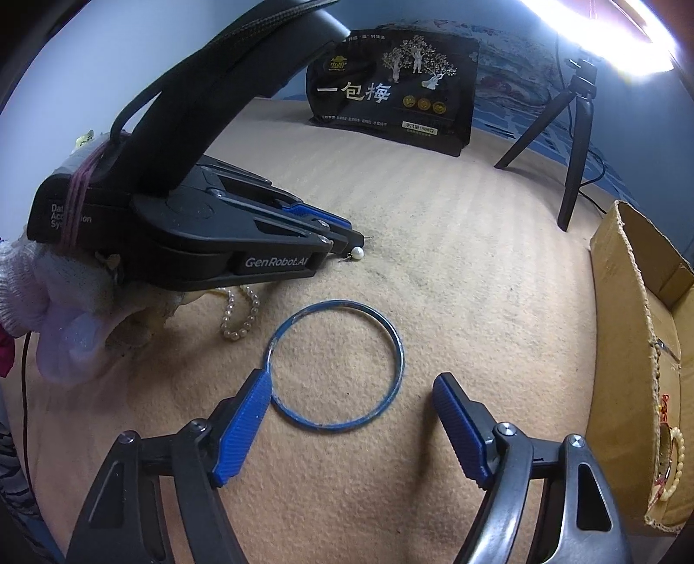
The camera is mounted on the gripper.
Operator: Of pixel <288, 517> and pixel <272, 157>, is the latter farther from the camera? True or false?
Robot: True.
Operator: How much distance separates the camera from pixel <363, 75>, in centimeters? A rough figure will do. Digits only.
Robot: 26
Operator: Estimate depth: pixel <320, 125>. Measure in centimeters. A rough figure will do. Digits only.
Robot: 34
Operator: What depth would a depth sensor at the camera report for pixel <566, 370>, in centimeters? A rough figure will do. Digits only.
Robot: 12
Operator: i need the depth for pixel <446, 131>
Measure in centimeters. A rough figure will do. Digits only.
Robot: 26
